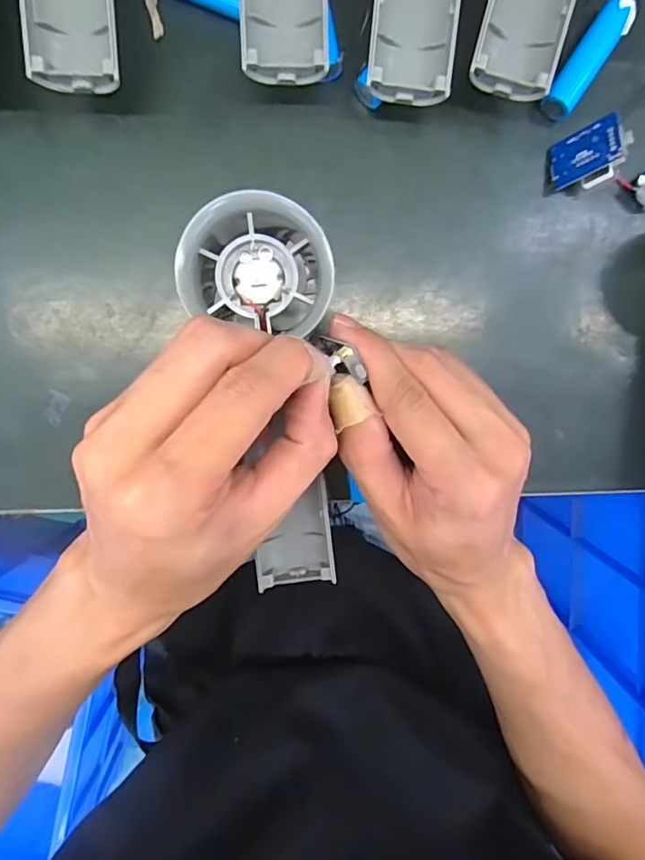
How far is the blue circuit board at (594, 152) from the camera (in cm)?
22.6
